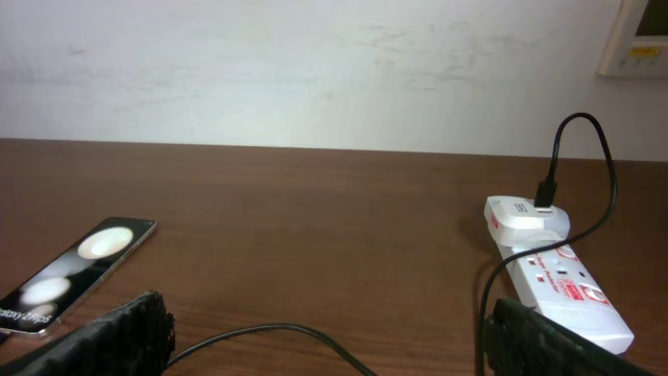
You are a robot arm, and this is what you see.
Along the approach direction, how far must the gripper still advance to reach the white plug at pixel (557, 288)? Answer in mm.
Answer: Looks like 158 mm.
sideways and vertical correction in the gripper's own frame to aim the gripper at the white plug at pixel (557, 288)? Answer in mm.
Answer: Move 196 mm to the right and 130 mm down.
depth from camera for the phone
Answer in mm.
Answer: Estimated at 308 mm.
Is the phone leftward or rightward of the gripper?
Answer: Left, judging by the image.
